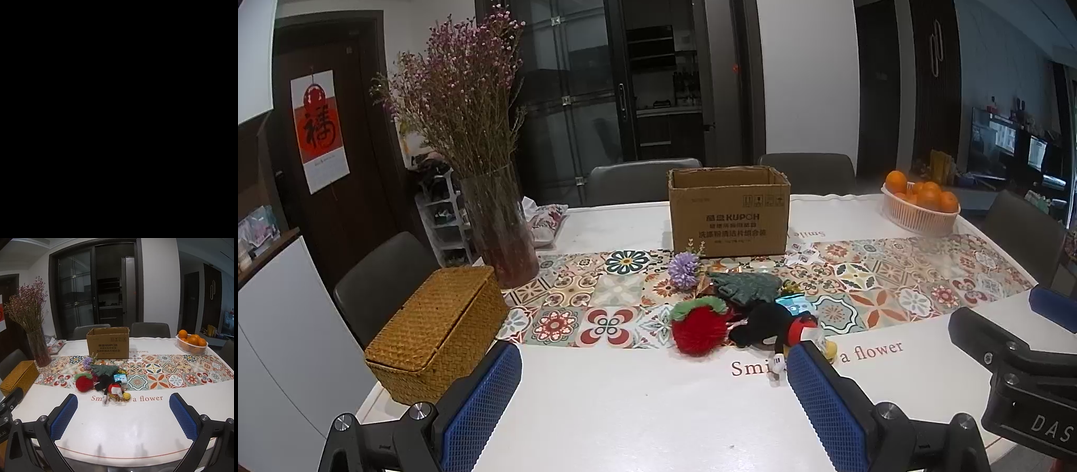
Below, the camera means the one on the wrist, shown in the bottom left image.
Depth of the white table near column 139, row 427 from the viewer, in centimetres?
about 29 centimetres
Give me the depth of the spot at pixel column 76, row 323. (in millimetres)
about 1876 millimetres
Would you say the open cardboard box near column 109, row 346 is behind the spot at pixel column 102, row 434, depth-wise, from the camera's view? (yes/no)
yes
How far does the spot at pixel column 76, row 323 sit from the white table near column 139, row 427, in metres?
about 1.95 metres
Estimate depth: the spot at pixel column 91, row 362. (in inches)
about 22 inches
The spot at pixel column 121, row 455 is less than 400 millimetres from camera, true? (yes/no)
yes
